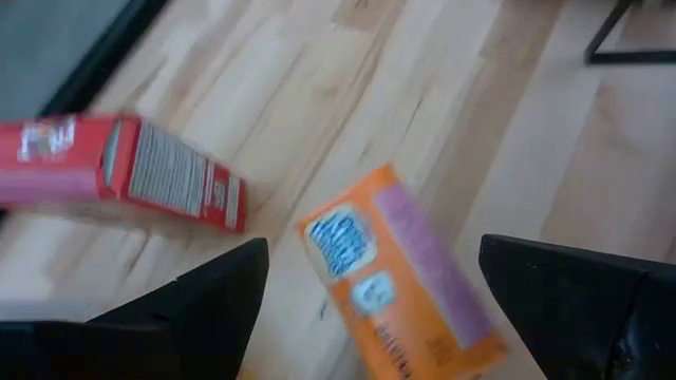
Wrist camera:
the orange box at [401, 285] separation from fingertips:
0.5in.
